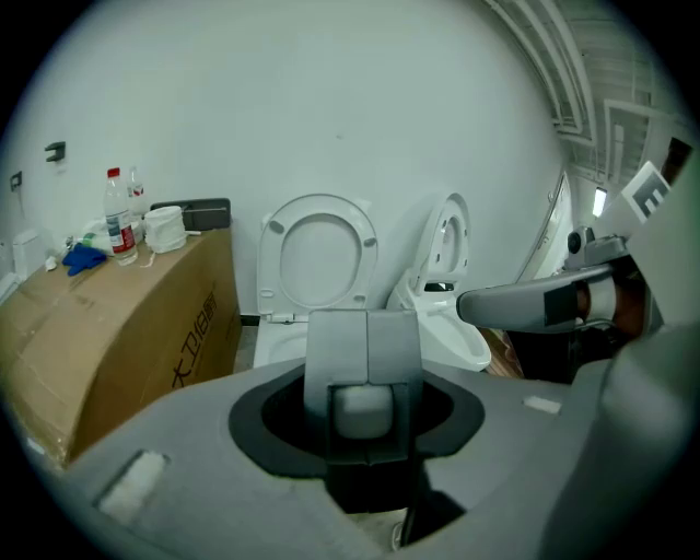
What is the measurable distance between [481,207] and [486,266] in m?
0.648

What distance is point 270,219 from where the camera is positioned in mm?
373

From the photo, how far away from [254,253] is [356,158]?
607 mm

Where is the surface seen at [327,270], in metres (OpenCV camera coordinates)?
(-0.076, -0.022, 0.498)

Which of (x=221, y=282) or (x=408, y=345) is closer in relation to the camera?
(x=408, y=345)

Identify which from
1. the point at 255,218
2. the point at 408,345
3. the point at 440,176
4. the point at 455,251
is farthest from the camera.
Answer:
the point at 455,251

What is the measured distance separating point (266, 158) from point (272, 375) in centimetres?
72.0

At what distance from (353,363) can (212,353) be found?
2.118 feet

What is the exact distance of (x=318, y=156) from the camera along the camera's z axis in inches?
21.88

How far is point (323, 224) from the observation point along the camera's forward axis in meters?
0.434

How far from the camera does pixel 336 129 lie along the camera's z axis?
1.685ft

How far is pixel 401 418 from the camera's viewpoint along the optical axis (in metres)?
0.068

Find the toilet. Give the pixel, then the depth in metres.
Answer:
(316,256), 0.468 metres

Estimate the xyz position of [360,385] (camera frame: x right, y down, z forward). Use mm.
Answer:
(4, 53, 73)

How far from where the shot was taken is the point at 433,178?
0.733 m

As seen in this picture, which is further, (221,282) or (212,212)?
(221,282)

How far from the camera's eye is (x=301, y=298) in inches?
19.93

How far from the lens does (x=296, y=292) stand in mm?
493
